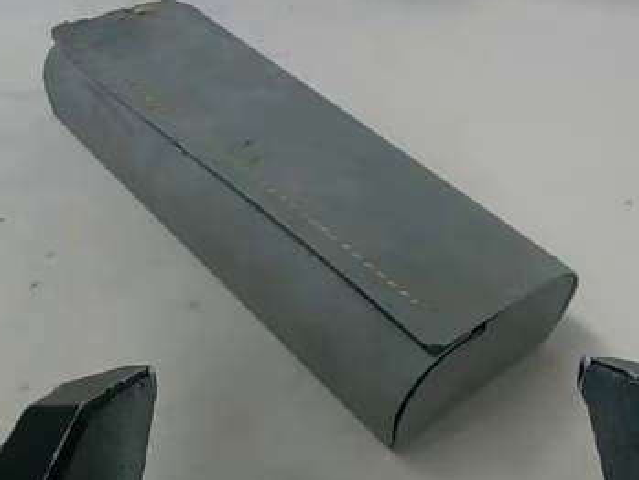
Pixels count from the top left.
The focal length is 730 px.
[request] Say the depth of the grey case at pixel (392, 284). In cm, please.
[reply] 13.6 cm
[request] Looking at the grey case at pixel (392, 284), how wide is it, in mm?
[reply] 50 mm
